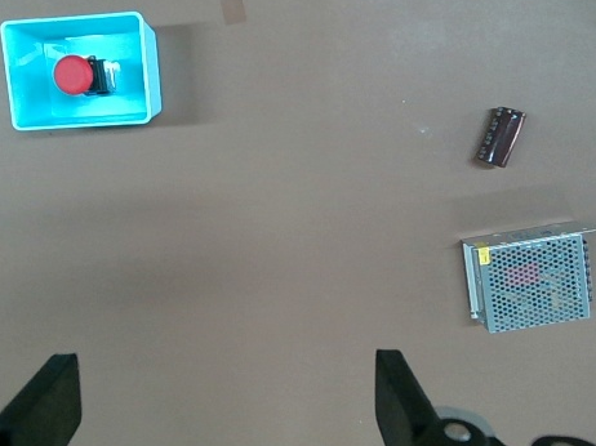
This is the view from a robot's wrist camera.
Input: What two moves in the plane perpendicular to the gripper's axis would put the TCP in line with the red button?
(A) left 17.5cm and up 13.4cm
(B) right 17.5cm and down 13.4cm
(C) right 17.5cm and up 13.4cm
(D) left 17.5cm and down 13.4cm
Output: A
Input: Would the gripper still be short of the red button after advancing 20cm in the direction it points?
(A) No
(B) Yes
Output: B
